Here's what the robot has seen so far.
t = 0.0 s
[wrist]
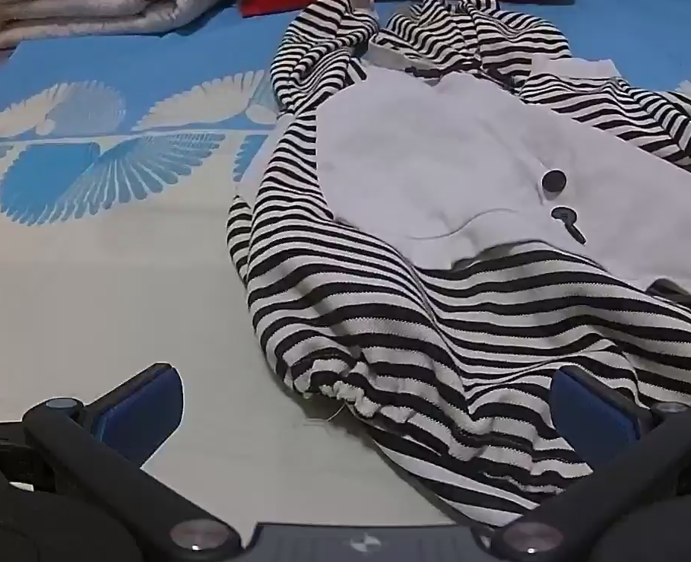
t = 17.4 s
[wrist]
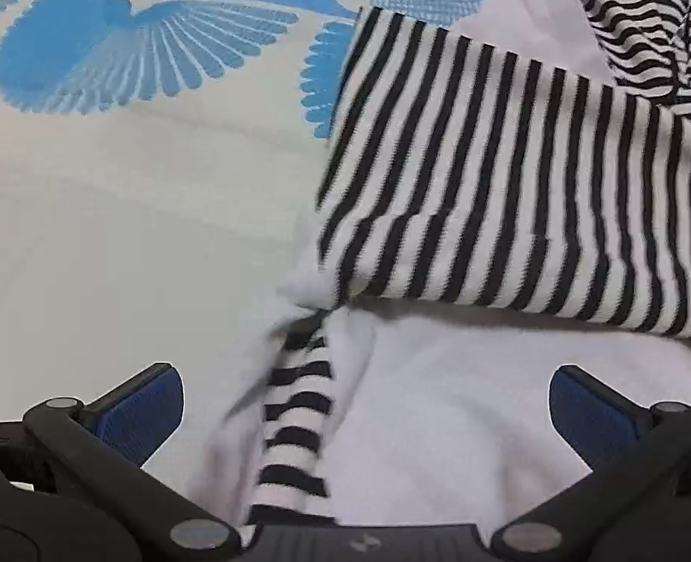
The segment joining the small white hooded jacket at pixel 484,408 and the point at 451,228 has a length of 8.1 centimeters.
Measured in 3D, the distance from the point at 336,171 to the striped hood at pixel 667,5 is 32.8 centimeters.
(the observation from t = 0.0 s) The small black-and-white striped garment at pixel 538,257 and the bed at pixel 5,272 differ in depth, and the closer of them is the small black-and-white striped garment.
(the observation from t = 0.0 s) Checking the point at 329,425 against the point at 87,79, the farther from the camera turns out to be the point at 87,79.
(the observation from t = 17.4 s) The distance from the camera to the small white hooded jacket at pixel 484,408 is 23.9 centimeters.
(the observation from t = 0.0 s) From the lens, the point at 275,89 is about 65.6 centimeters away.
